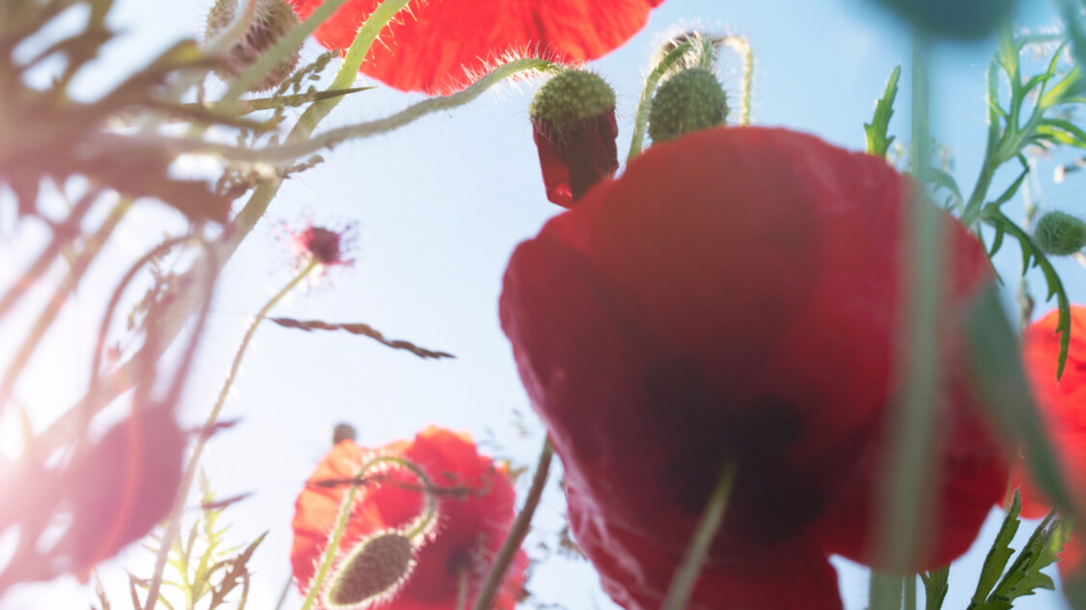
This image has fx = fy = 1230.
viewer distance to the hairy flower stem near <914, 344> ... 11.2 cm
